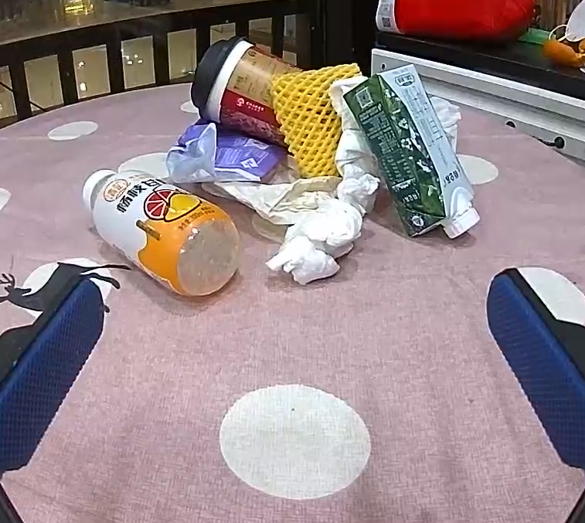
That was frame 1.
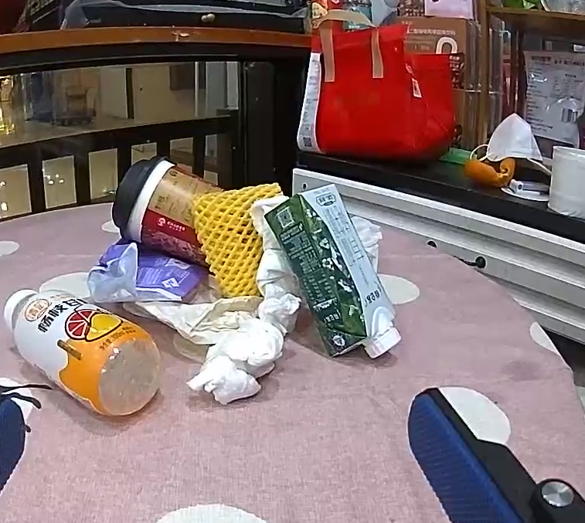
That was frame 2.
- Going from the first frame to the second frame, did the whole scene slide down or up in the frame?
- down
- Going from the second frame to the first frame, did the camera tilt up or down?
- down
